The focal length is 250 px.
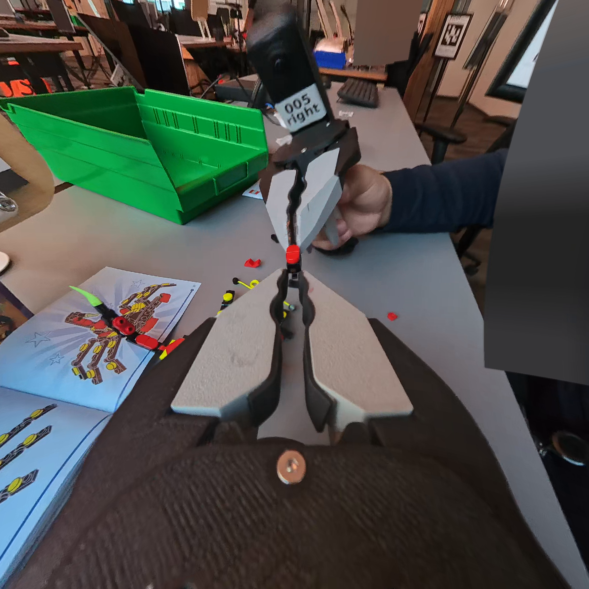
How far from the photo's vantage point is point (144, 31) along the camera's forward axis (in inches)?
26.30

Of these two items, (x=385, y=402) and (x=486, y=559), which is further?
(x=385, y=402)

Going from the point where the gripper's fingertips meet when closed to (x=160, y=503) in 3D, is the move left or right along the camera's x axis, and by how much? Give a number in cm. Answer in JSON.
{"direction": "left", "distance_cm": 2.4}

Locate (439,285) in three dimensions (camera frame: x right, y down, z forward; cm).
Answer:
(16.6, -1.1, 28.3)

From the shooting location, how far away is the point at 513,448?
0.17 metres

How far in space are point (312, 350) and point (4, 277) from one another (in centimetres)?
34.0

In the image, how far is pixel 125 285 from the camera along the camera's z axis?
247 mm

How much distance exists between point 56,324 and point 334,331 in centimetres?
23.1

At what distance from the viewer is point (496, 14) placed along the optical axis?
1595 mm

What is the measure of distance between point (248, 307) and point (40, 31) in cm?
523.9

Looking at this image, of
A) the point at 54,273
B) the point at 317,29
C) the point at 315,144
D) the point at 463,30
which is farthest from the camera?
the point at 317,29

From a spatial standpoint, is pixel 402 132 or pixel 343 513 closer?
pixel 343 513

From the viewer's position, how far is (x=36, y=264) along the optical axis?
0.26 m

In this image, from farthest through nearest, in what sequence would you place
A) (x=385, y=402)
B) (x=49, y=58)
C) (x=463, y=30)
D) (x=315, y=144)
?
(x=463, y=30) > (x=49, y=58) > (x=315, y=144) > (x=385, y=402)

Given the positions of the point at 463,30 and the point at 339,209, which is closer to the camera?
the point at 339,209

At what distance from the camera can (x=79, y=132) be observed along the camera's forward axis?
0.29 metres

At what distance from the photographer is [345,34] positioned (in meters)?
4.30

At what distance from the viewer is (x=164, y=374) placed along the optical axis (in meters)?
0.07

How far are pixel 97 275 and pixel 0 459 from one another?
16.4 cm

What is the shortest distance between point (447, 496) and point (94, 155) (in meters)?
0.44

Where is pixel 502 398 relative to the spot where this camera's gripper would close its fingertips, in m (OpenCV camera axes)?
(0.164, 0.097, 0.042)

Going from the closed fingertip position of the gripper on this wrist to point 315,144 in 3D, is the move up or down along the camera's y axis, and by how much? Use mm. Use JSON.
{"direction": "up", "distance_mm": 115}

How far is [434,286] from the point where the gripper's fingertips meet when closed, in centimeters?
20.5

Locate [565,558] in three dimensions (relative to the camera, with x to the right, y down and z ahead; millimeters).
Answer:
(147, 142, 133)

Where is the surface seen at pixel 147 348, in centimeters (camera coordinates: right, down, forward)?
(-11.2, 4.1, 18.7)

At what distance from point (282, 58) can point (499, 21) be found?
8.322 feet

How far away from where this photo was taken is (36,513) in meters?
0.12
